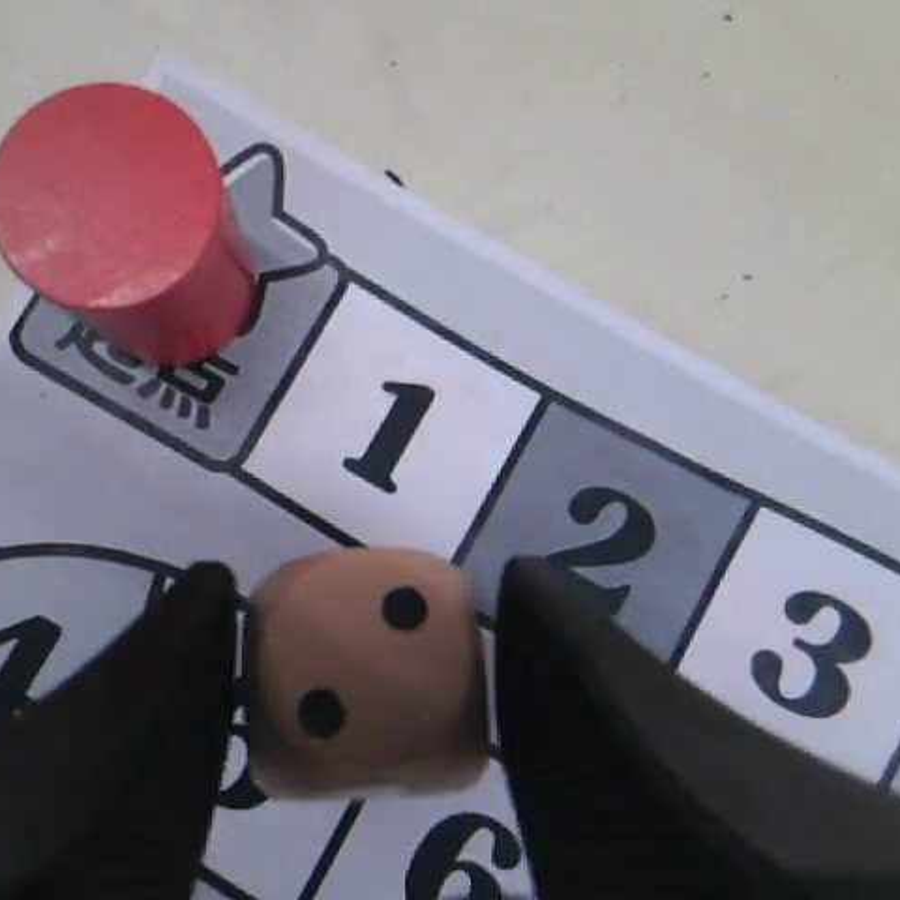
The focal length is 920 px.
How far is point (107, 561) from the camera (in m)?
0.182
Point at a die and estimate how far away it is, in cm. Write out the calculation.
Location: (362, 638)
Opposite edges: (242, 677), (484, 666)
Size in the image = sqrt((484 - 242)^2 + (677 - 666)^2) = 242 px
Real size ≈ 3.0 cm
Distance from the camera = focal length * real size / size in the image = 920 * 3.0 / 242 = 11.4 cm
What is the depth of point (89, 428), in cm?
18.5
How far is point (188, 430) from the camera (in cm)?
18.5
